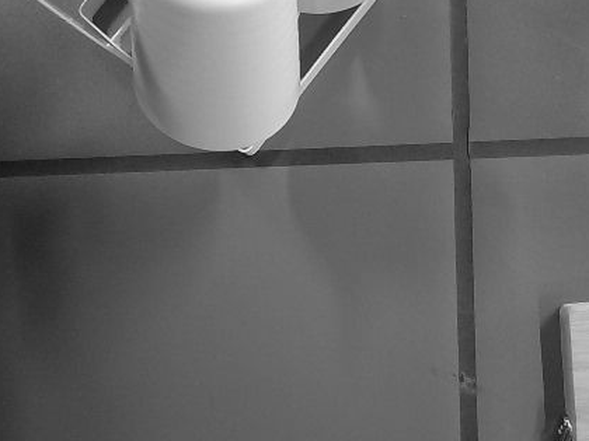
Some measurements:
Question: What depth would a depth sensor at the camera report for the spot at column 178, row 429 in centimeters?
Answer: I'd say 37.4 cm.

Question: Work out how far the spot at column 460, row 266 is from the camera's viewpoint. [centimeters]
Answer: Looks like 35.9 cm.

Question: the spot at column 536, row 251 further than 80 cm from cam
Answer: No

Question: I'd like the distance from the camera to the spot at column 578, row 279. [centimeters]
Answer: I'd estimate 35.0 cm.

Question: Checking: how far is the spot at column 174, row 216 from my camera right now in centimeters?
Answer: Depth: 38.2 cm.

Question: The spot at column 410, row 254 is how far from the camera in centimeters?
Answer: 36.3 cm from the camera.

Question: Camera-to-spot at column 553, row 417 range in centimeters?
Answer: I'd estimate 34.8 cm.

